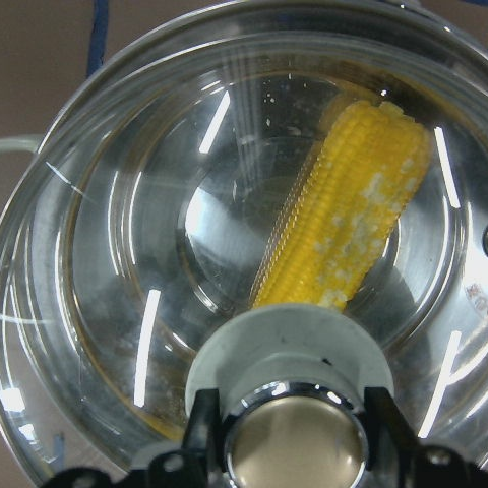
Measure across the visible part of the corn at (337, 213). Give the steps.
Actual span ≈ 5.6 cm
Edge pixels: (292, 189), (387, 241)
Apparent span = sqrt((387 - 292)^2 + (241 - 189)^2) = 108 px
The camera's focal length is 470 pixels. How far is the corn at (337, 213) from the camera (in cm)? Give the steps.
Distance = focal length * actual span / apparent span = 470 * 5.6 / 108 = 24.4 cm
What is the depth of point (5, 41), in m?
0.294
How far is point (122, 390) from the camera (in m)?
0.234
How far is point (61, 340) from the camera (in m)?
0.217
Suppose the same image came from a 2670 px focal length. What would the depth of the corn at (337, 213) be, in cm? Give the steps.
Distance = focal length * actual span / apparent span = 2670 * 5.6 / 108 = 138.4 cm
